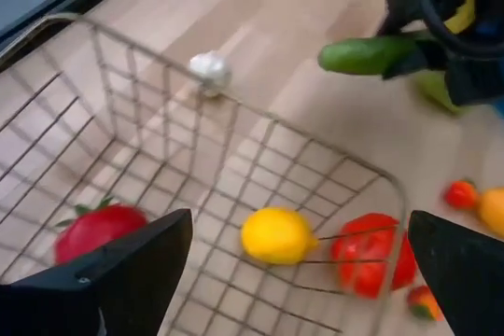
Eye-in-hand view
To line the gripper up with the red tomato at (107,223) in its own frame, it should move 0.136 meters to the left and 0.058 meters down.
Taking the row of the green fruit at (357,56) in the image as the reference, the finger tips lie below it.
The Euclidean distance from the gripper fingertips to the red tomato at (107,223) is 0.179 meters.
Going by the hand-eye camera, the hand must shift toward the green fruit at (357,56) up.
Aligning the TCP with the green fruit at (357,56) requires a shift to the right.
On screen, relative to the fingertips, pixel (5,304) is lower.
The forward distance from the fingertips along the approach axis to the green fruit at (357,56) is 0.229 meters.
